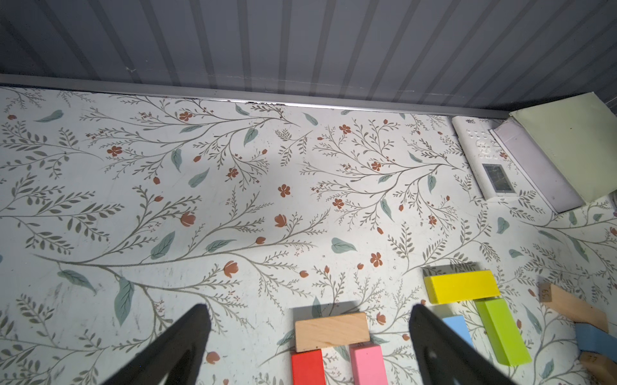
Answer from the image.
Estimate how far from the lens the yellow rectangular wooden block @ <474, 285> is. It's roughly 0.264 meters from the lens.
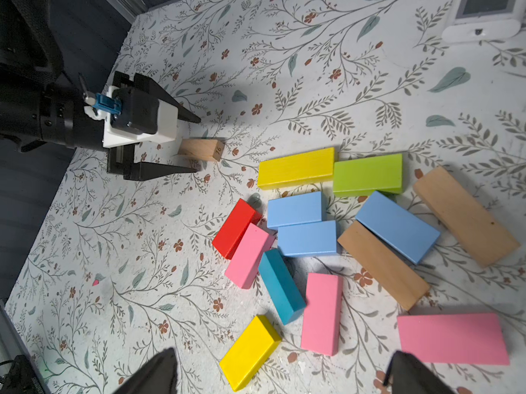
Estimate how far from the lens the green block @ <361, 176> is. It's roughly 0.232 meters from the lens.
